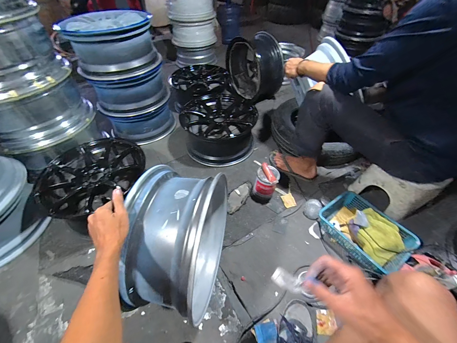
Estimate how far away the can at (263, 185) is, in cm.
99.1
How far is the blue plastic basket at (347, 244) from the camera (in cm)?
86.2
